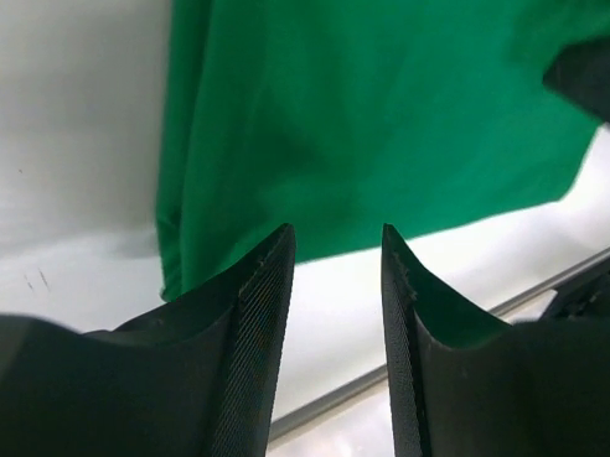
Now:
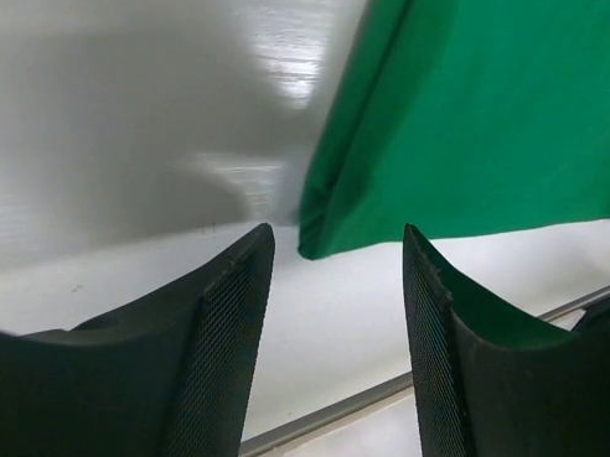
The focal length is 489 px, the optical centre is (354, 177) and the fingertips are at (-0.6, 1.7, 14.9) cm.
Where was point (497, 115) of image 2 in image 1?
[382, 114]
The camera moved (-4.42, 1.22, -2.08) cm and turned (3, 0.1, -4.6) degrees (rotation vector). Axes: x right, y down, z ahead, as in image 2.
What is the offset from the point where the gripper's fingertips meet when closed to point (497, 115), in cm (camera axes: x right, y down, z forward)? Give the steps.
Match in image 1: (382, 114)
Lens distortion: small
Corrected for the turn = (382, 114) rotated by (-3, -0.1, 4.6) degrees = (385, 142)
Disparity in x = 385 - 497 = -112 px
Pixels from centre = 385 - 354 = 31 px
Depth = (focal length * move right - pixels from centre * move ahead) / disparity = (489 * (-4.42) - 31 * (-2.08)) / (-112) = (-2161.38 - (-64.48)) / (-112) = -2096.9 / (-112) = 18.7 cm
Right of the camera = (x - centre x) * depth / focal length = (497 - 354) * 18.7 / 489 = 5.5 cm
Down from the camera = (y - centre y) * depth / focal length = (115 - 177) * 18.7 / 489 = -2.4 cm
From the fingertips = (right, down, depth) - fingertips = (5.5, -2.4, 18.7) - (-0.6, 1.7, 14.9) = (6.1, -4.1, 3.8) cm
Between the fingers? no
